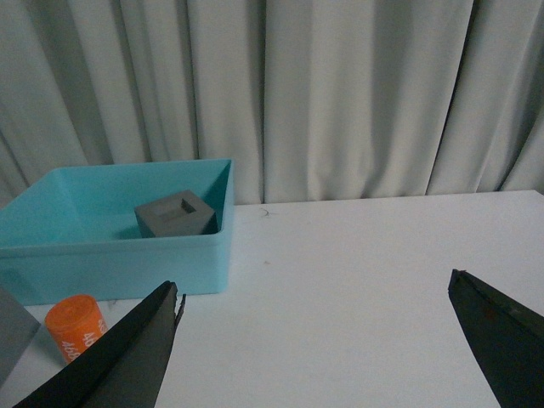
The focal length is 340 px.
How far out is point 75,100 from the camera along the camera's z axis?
559 mm

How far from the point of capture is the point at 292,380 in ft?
1.157

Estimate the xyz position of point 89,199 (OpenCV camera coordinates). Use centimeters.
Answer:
(-33.3, -1.6, 61.3)

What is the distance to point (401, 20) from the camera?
494mm

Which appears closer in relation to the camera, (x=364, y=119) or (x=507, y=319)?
(x=507, y=319)

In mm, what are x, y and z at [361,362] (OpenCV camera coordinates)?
(97, 169, 368)

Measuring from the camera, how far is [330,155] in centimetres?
61.5

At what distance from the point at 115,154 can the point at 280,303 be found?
1.254 ft

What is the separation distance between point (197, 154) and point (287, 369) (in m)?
0.397

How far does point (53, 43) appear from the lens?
51.9cm

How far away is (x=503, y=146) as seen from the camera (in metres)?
0.630

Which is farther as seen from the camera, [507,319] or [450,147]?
[450,147]

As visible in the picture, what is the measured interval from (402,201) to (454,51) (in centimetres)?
27.0

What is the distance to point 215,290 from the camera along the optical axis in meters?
0.453

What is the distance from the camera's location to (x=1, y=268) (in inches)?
16.04

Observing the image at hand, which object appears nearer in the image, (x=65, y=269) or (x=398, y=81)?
(x=65, y=269)

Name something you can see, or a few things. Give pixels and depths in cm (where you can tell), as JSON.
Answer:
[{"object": "box", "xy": [110, 254]}, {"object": "orange cylinder", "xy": [77, 327], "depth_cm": 32.1}]

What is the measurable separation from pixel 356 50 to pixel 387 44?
0.049 metres
